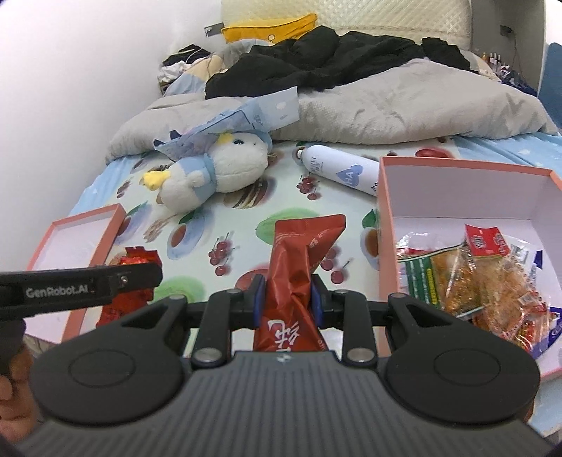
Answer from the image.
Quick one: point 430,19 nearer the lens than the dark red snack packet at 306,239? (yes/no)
no
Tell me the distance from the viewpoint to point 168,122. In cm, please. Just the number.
68.4
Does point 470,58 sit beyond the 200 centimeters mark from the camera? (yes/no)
no
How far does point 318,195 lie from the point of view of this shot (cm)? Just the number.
47.8
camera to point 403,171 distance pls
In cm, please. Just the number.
34.2
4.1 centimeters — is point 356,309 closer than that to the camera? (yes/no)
no
